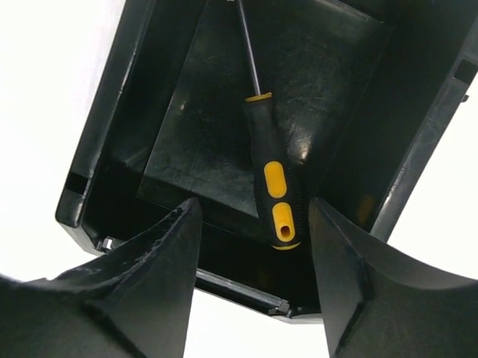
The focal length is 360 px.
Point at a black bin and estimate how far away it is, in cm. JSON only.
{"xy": [372, 28], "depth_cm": 20.2}
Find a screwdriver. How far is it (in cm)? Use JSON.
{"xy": [277, 187], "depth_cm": 18.9}
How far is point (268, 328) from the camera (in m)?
0.240
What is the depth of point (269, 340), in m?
0.242
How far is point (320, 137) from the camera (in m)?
0.213
